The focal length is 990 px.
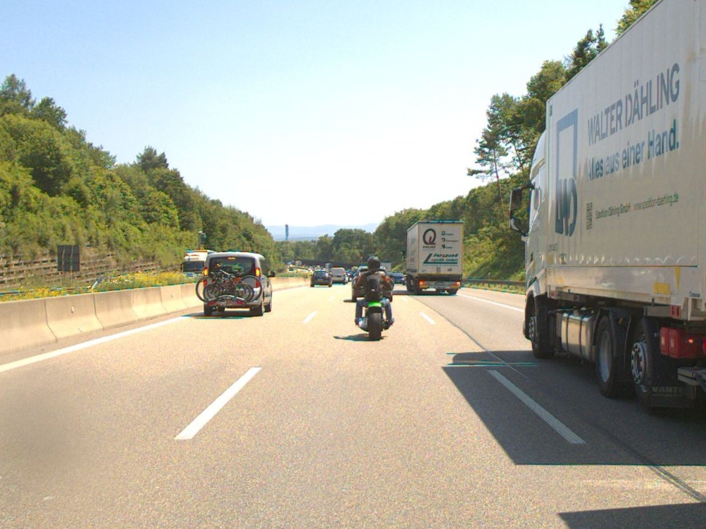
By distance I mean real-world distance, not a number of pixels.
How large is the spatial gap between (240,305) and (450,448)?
63.5 ft

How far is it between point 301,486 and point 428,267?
48.0 metres

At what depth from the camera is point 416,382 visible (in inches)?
504

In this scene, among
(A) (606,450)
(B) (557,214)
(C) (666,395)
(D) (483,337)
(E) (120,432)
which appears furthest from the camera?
(D) (483,337)

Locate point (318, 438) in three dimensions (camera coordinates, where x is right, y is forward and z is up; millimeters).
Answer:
(-300, 8755, -1468)

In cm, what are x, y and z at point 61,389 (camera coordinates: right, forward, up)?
(-352, 1209, -144)

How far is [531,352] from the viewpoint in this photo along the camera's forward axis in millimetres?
17526

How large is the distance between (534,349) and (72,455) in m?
11.8

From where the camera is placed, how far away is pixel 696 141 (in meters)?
8.52

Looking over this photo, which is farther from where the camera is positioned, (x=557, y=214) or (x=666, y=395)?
(x=557, y=214)

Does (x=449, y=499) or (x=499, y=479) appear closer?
(x=449, y=499)

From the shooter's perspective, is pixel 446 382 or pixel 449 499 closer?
pixel 449 499

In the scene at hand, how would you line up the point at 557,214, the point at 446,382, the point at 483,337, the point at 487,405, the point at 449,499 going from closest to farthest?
the point at 449,499 < the point at 487,405 < the point at 446,382 < the point at 557,214 < the point at 483,337

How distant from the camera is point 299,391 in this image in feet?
39.1

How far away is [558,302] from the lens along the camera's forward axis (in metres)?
15.5

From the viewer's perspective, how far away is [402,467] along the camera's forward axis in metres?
7.57

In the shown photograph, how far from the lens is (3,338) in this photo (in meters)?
16.4

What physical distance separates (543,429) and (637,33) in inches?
165

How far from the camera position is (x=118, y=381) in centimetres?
1292

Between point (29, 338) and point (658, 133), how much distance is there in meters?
12.1

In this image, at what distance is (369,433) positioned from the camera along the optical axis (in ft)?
29.3

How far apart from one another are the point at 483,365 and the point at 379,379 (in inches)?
98.6

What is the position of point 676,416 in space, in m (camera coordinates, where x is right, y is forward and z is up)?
(3.05, 9.22, -1.36)
